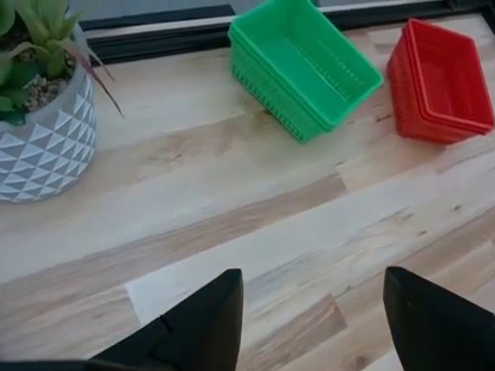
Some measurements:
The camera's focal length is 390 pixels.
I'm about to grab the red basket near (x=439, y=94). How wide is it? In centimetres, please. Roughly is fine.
13 cm

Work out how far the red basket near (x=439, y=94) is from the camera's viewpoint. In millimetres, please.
569 mm

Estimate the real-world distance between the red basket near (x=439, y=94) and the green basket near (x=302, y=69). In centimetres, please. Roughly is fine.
22 cm

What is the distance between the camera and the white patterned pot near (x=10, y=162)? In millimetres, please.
270 mm

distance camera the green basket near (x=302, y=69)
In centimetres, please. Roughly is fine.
49 cm

